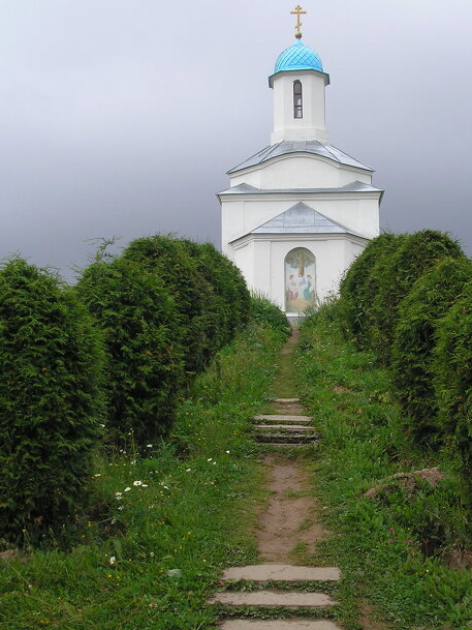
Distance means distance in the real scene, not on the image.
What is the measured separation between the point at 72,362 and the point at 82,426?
17.9 inches

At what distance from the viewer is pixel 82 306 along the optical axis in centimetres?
538

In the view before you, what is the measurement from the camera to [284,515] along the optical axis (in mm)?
6094

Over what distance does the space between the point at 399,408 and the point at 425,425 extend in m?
0.55

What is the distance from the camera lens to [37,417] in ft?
15.7

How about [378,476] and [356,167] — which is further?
[356,167]

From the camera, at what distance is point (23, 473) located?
474 centimetres

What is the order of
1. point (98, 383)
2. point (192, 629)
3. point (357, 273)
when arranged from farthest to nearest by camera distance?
1. point (357, 273)
2. point (98, 383)
3. point (192, 629)

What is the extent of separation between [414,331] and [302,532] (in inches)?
94.1

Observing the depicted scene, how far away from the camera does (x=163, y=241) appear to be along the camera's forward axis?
9635 millimetres

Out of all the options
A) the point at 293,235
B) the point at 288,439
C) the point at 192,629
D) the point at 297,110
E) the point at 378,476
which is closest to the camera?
the point at 192,629

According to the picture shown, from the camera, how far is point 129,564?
15.6 ft

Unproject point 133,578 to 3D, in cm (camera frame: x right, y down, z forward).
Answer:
(-65, 168, 460)

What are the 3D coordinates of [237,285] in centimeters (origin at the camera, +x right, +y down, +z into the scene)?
(3, -74, 1775)

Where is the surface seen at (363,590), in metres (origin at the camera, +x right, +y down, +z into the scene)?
(0.81, 1.74, 4.53)

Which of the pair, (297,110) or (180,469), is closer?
(180,469)

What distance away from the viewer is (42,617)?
4.02 metres

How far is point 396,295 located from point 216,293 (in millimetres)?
5321

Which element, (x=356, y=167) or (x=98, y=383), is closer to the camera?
(x=98, y=383)

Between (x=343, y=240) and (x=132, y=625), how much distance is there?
908 inches

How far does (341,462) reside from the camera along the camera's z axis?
22.6 feet

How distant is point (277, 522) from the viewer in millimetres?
5936

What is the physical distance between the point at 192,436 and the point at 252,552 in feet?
8.67
